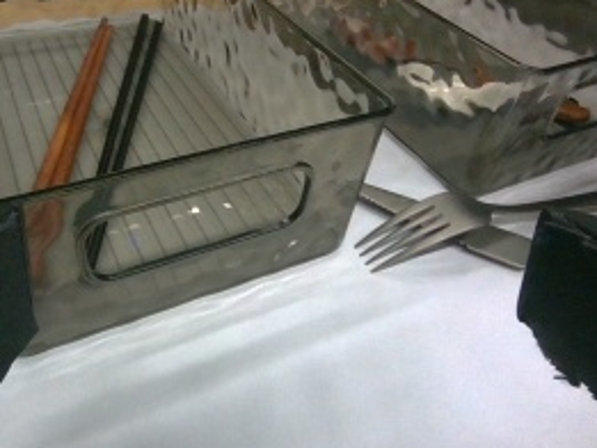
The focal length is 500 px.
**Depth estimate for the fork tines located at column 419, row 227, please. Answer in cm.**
23.7 cm.

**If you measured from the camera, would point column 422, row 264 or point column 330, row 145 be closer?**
Point column 330, row 145.

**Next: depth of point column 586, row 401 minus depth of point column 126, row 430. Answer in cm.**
4.2 cm.

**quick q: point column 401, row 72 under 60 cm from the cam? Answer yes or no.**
Yes.

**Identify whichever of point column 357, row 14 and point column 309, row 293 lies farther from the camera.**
Point column 357, row 14.

